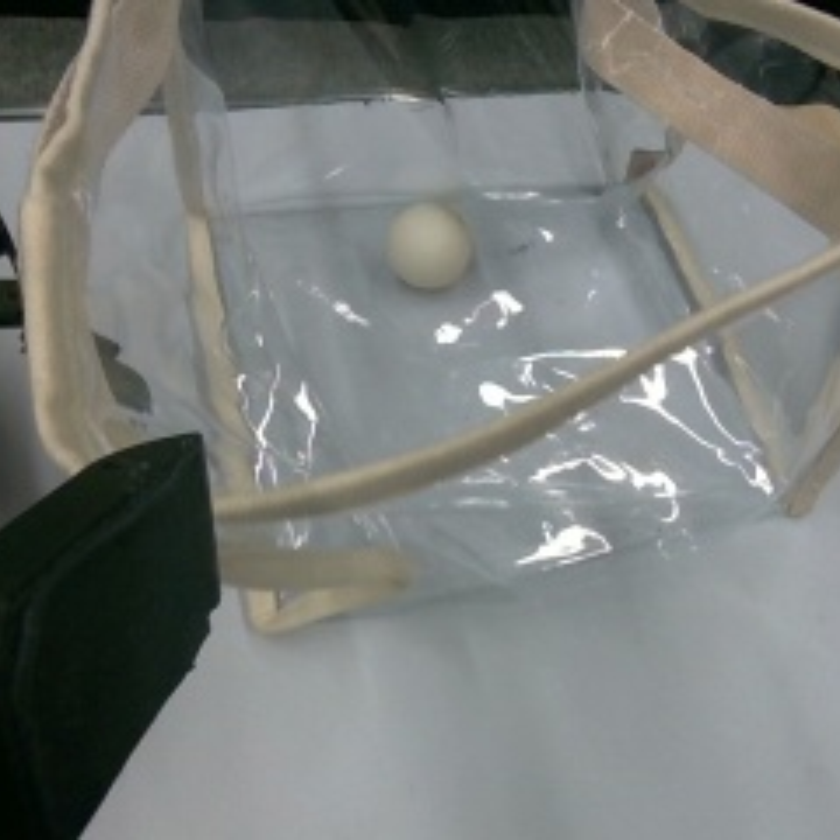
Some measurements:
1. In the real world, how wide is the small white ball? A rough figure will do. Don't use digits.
forty millimetres
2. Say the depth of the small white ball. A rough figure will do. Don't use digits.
three hundred seventy-three millimetres
